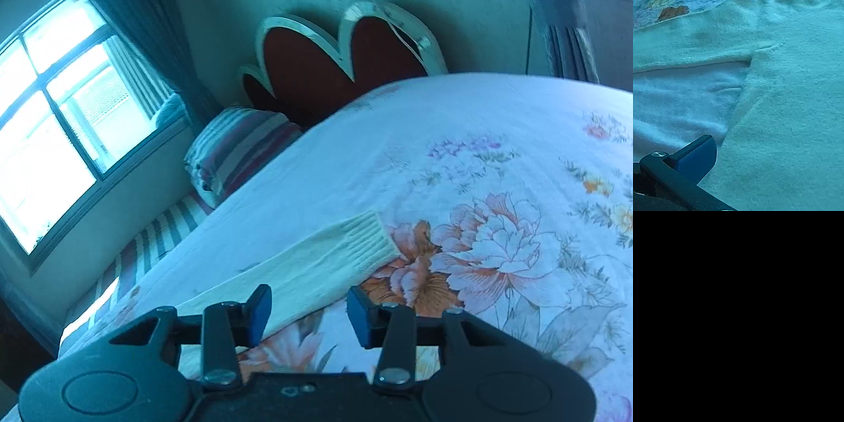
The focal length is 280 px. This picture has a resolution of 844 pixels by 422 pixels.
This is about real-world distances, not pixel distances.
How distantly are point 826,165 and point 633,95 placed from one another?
0.240 m

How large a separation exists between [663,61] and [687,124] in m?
0.121

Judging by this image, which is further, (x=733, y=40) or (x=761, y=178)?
(x=733, y=40)

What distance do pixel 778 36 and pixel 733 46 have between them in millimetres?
61

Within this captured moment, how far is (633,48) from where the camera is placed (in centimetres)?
39.9

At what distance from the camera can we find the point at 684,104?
30.0 centimetres

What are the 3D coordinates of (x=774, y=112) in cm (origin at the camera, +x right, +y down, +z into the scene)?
(3.5, 0.6, 26.5)

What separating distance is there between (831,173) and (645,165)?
0.518ft

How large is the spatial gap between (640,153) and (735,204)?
115 millimetres

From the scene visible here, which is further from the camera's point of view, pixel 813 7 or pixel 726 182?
pixel 813 7

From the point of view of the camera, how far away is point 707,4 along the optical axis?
0.454m

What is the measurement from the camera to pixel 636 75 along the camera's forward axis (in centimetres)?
35.4

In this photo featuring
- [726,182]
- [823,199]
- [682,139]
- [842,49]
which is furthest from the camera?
[842,49]

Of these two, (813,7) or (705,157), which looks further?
(813,7)

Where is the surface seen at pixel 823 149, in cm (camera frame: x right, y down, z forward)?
(7.1, 3.8, 22.5)

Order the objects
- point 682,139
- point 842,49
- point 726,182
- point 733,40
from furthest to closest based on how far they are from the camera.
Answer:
1. point 733,40
2. point 842,49
3. point 682,139
4. point 726,182

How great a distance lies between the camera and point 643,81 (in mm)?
343

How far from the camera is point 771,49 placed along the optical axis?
12.93 inches

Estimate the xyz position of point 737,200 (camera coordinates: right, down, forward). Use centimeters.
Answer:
(-0.4, 7.6, 21.2)

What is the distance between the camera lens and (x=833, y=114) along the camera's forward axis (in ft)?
0.813

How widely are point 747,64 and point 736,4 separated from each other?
0.141 m

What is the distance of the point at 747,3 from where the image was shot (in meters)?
0.414

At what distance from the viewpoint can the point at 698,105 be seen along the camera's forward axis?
296 mm
